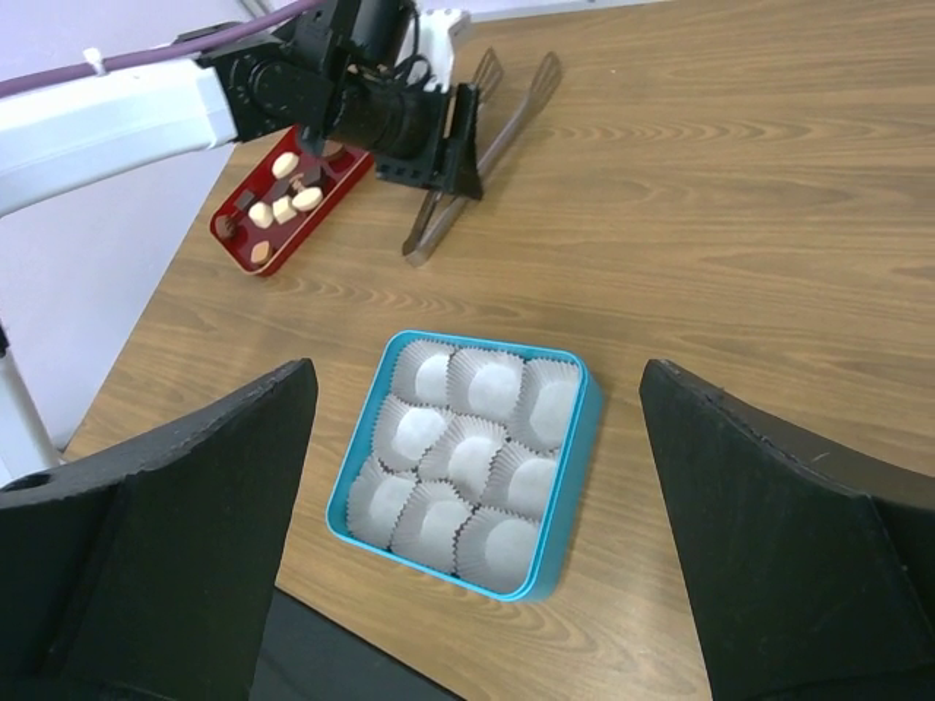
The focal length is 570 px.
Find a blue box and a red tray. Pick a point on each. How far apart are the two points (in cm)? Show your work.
Blue box: at (544, 576), depth ≈ 40.1 cm
Red tray: at (342, 171), depth ≈ 72.6 cm
Gap across the image ≈ 44.5 cm
Depth gap = 72.6 − 40.1 = 32.5 cm
Total distance = √(gap across the image² + depth gap²) = √(44.5² + 32.5²) = 55.1 cm
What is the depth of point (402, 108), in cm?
48.1
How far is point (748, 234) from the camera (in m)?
0.47
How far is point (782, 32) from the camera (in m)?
0.54
